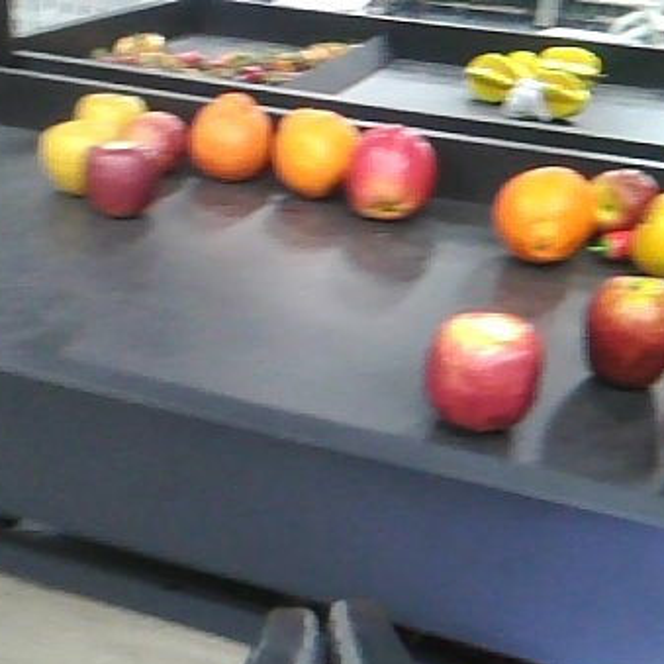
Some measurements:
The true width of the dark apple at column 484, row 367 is 73 mm.
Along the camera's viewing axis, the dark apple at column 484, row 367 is 624 mm out.
